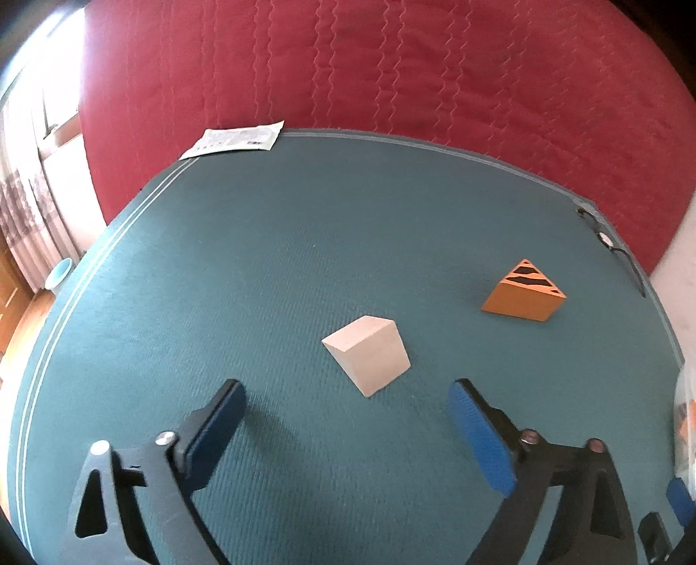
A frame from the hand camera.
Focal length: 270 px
Is the spot at 203,98 nearer to the point the photo was taken from than the spot at 268,301?
No
Could you estimate how far the spot at 253,204 is from the camera?
~0.222 m
Of the spot at 370,300 and the spot at 159,426, which has the smaller depth?
The spot at 159,426
